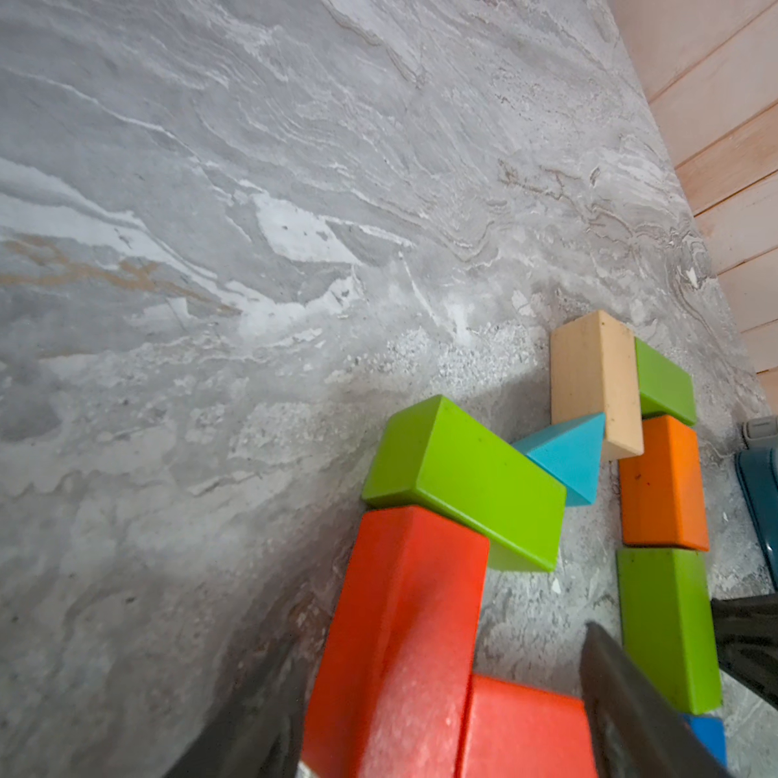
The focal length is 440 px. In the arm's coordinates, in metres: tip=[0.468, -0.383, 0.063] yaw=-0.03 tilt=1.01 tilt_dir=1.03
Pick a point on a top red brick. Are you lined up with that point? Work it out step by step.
Top red brick: pixel (404, 640)
Going straight down, the gripper lands at: (421, 640)
Error right in the image: about -0.005 m
Error up in the image: about 0.000 m
Image right, in the arm's axes = (cos(yaw), sin(yaw)) = (cos(-0.03), sin(-0.03)) = (1.000, -0.030)
Image up, in the arm's axes = (-sin(yaw), cos(yaw)) = (0.030, 1.000)
Move = error right * image right + error up * image up = -0.005 * (1.000, -0.030) + 0.000 * (0.030, 1.000) = (-0.005, 0.000) m
New position = tip + move = (0.468, -0.383) + (-0.005, 0.000) = (0.463, -0.383) m
Length of the move = sqrt((-0.005)^2 + 0.000^2) = 0.005 m
Lined up (within 0.02 m)? 0.005 < 0.02, so yes
